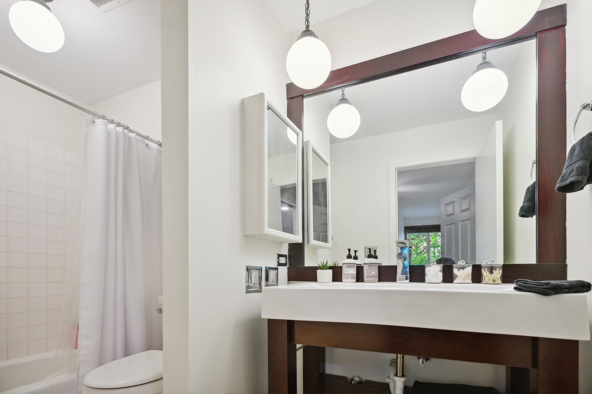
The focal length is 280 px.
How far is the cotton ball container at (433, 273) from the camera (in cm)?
129.0
